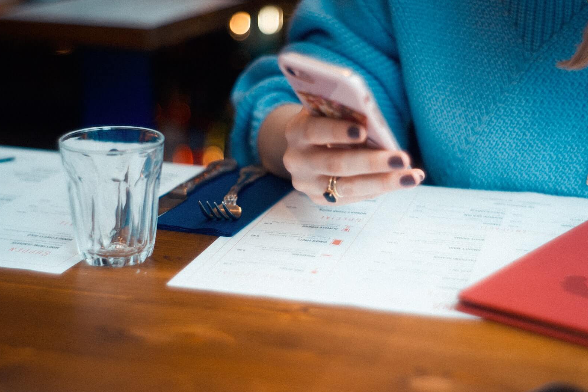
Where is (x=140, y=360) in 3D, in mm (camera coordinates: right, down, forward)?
(-117, 125, 485)

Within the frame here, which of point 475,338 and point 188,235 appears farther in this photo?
point 188,235

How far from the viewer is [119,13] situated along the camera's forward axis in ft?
6.85

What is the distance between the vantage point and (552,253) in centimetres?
61

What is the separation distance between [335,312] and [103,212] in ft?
0.83

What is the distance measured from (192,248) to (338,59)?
494 mm

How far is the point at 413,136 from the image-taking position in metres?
1.21

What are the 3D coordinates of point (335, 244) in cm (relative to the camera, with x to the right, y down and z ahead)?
(4, 5, 67)

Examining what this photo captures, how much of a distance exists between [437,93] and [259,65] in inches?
12.5

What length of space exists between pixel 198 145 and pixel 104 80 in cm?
73

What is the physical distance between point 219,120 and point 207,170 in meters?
2.34

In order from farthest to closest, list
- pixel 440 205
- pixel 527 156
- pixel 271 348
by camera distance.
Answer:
1. pixel 527 156
2. pixel 440 205
3. pixel 271 348

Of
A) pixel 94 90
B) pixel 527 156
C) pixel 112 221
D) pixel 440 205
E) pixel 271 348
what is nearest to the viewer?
pixel 271 348

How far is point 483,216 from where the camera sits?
738 mm

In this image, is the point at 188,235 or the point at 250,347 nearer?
the point at 250,347

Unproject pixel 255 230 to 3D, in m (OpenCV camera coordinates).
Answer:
(-0.04, 0.04, 0.71)

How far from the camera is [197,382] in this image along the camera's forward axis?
0.46m

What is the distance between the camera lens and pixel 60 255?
0.65 m

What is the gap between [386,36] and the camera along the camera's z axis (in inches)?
41.9

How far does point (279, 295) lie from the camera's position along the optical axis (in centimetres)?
57

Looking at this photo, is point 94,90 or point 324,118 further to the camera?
point 94,90

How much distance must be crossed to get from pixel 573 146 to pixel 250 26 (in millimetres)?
2393

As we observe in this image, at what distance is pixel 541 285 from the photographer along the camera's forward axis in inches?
21.8
